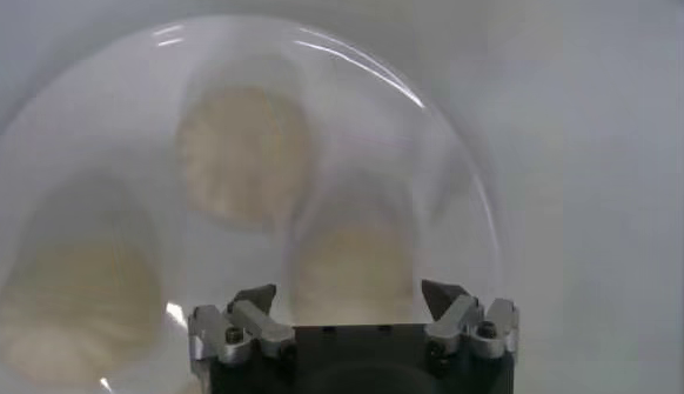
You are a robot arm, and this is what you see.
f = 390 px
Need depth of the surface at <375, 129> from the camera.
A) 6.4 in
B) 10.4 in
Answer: B
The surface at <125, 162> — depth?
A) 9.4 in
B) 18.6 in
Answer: A
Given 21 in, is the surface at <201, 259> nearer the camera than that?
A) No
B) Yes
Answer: B
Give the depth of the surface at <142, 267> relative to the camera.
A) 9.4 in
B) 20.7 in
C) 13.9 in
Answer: A
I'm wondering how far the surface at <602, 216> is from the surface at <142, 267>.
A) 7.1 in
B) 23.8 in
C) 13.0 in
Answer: C
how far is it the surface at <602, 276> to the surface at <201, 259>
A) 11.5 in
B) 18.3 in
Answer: A
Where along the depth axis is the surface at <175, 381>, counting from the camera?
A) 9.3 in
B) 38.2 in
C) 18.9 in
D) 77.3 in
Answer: A
